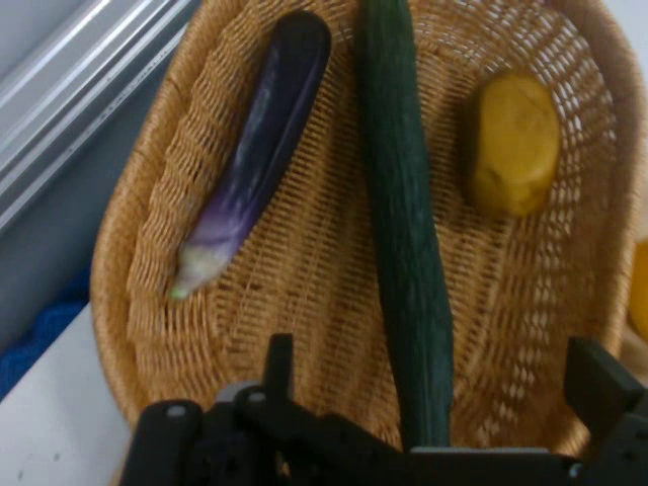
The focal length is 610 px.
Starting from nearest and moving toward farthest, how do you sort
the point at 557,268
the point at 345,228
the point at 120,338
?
the point at 120,338
the point at 557,268
the point at 345,228

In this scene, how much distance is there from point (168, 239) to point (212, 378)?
0.275 feet

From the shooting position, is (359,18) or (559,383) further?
(359,18)

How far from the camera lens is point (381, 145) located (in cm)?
34.1

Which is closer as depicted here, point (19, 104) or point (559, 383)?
point (559, 383)

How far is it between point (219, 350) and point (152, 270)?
0.199 feet

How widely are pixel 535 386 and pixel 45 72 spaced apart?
1.215ft

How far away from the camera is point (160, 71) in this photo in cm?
48.8

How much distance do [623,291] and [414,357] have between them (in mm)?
108

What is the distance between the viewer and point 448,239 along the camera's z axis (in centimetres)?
38.1

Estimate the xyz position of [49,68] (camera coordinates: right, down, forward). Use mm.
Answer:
(-188, -119, 422)

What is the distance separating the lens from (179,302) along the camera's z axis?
0.356 meters

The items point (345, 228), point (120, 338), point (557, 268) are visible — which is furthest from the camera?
point (345, 228)

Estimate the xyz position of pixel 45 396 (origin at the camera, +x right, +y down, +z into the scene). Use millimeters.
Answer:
(-164, 91, 364)

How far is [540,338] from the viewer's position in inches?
13.35

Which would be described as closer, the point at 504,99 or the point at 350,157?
the point at 504,99

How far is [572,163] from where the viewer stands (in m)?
0.364

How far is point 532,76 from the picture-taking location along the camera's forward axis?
36.6 centimetres

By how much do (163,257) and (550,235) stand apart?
225 mm

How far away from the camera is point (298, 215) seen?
386mm

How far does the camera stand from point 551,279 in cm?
34.8

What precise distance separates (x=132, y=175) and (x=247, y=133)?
75mm

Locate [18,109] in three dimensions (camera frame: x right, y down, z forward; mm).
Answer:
(-205, -89, 414)
